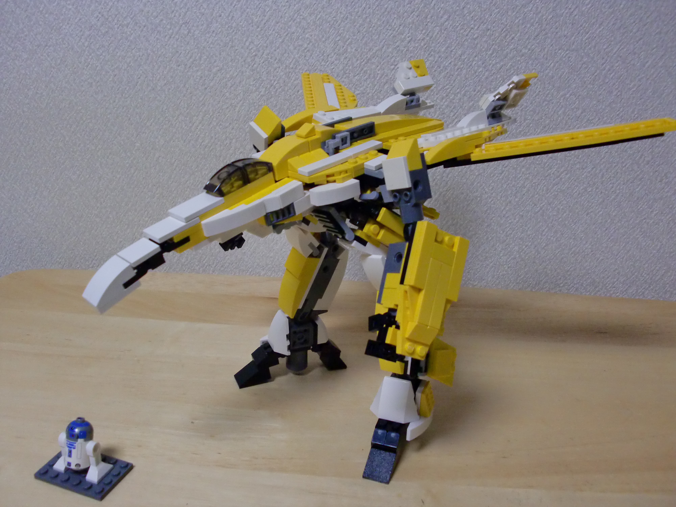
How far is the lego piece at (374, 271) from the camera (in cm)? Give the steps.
Endpoints: (376, 254), (376, 290)
True size ≈ 2.1 cm
Size in pixels = 290 - 254 = 36 px
Focal length ≈ 700 px
Depth = focal length * true size / size in pixels = 700 * 2.1 / 36 = 40.8 cm
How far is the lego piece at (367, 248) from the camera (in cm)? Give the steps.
Endpoints: (343, 244), (385, 254)
True size ≈ 2.5 cm
Size in pixels = sqrt((385 - 343)^2 + (254 - 244)^2) = 43 px
Depth = focal length * true size / size in pixels = 700 * 2.5 / 43 = 40.7 cm
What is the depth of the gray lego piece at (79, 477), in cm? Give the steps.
Endpoints: (34, 476), (133, 466)
True size ≈ 6.1 cm
Size in pixels = sqrt((133 - 34)^2 + (476 - 466)^2) = 100 px
Depth = focal length * true size / size in pixels = 700 * 6.1 / 100 = 42.7 cm
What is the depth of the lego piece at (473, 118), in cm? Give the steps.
Endpoints: (456, 125), (487, 122)
True size ≈ 2.0 cm
Size in pixels = sqrt((487 - 456)^2 + (125 - 122)^2) = 31 px
Depth = focal length * true size / size in pixels = 700 * 2.0 / 31 = 45.2 cm
